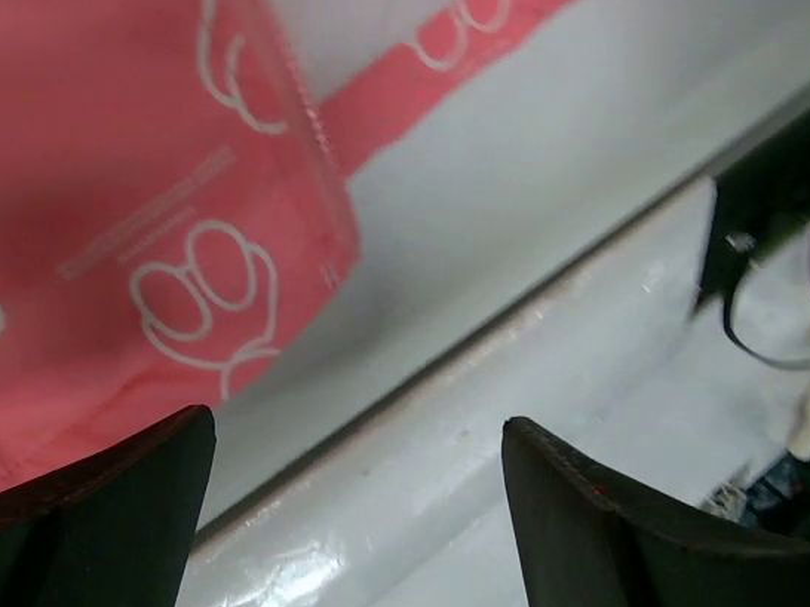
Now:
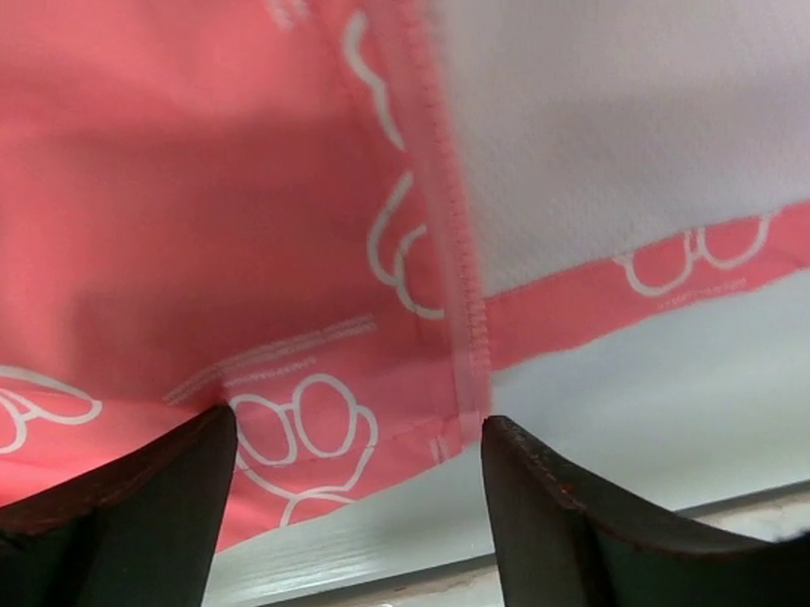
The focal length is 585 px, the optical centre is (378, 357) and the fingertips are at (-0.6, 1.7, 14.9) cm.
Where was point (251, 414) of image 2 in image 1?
[154, 287]
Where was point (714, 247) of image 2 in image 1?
[474, 12]
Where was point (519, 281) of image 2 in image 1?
[337, 80]
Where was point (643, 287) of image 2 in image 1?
[434, 63]
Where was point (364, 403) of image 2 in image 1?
[253, 240]
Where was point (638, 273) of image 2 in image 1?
[427, 51]
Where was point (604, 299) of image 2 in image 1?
[409, 83]
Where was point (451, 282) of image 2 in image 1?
[283, 92]
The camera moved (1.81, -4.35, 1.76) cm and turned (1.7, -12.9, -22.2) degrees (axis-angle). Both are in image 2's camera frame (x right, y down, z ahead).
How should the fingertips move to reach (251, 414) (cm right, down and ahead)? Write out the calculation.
Same point in image 1: (154, 287)
Lens distortion: small
With the camera's turn undone = (154, 287) rotated by (-1.7, 12.9, 22.2) degrees = (329, 257)
Parallax in y = 257 - 414 = -157 px
Pixels from centre = 257 - 357 = -100 px
Depth = (focal length * move down - pixels from centre * move ahead) / parallax = (585 * (-4.35) - (-100) * 1.76) / (-157) = (-2544.75 - (-176)) / (-157) = -2368.75 / (-157) = 15.1 cm
Right of the camera = (x - centre x) * depth / focal length = (251 - 378) * 15.1 / 585 = -3.3 cm
Down from the camera = (y - centre y) * depth / focal length = (414 - 357) * 15.1 / 585 = 1.5 cm
From the fingertips = (right, down, depth) - fingertips = (-3.3, 1.5, 15.1) - (-0.6, 1.7, 14.9) = (-2.7, -0.2, 0.2) cm
If I closed now, would that point be between the fingertips? maybe
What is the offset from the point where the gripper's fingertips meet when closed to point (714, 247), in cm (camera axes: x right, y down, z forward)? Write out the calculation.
Same point in image 1: (474, 12)
Lens distortion: small
With the camera's turn undone = (474, 12) rotated by (-1.7, 12.9, 22.2) degrees = (745, 97)
Parallax in y = 97 - 247 = -150 px
Pixels from centre = 97 - 357 = -260 px
Depth = (focal length * move down - pixels from centre * move ahead) / parallax = (585 * (-4.35) - (-260) * 1.76) / (-150) = (-2544.75 - (-457.6)) / (-150) = -2087.15 / (-150) = 13.9 cm
Right of the camera = (x - centre x) * depth / focal length = (714 - 378) * 13.9 / 585 = 8.0 cm
Down from the camera = (y - centre y) * depth / focal length = (247 - 357) * 13.9 / 585 = -2.6 cm
From the fingertips = (right, down, depth) - fingertips = (8.0, -2.6, 13.9) - (-0.6, 1.7, 14.9) = (8.6, -4.3, -1.0) cm
If I closed now, would that point be between the fingertips? no
